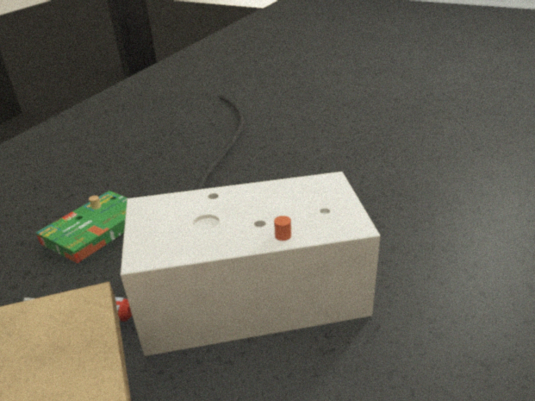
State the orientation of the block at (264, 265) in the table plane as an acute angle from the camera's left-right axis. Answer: Roughly 10 deg
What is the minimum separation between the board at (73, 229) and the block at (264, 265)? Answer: Roughly 6.0 cm
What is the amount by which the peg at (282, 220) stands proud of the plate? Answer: Roughly 1.2 cm
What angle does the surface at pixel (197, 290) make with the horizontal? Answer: Roughly 90 deg
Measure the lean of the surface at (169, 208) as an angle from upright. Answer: Roughly 90 deg
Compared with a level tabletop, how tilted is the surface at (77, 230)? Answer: Roughly 0 deg
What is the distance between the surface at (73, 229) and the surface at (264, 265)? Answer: Roughly 21.0 cm
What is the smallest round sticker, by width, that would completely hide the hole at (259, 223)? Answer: Roughly 0.8 cm
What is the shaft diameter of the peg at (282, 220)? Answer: Roughly 1.1 cm
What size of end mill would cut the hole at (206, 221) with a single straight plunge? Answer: Roughly 1.8 cm
